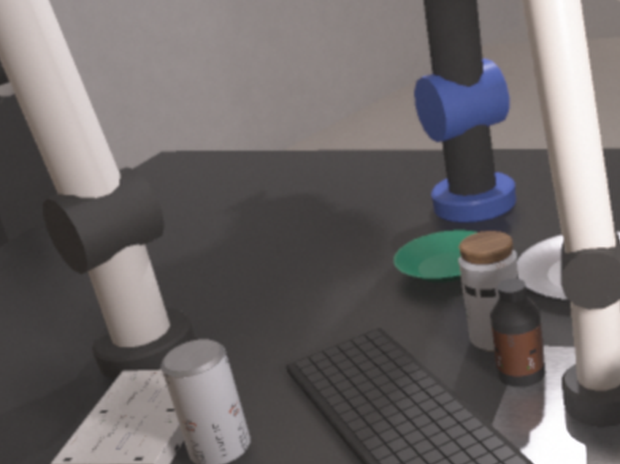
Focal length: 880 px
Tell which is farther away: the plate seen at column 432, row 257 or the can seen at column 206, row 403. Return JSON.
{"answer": "plate"}

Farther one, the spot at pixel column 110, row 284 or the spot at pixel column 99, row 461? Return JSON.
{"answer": "spot at pixel column 110, row 284"}

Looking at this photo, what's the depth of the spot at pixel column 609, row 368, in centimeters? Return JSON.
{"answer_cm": 83.8}

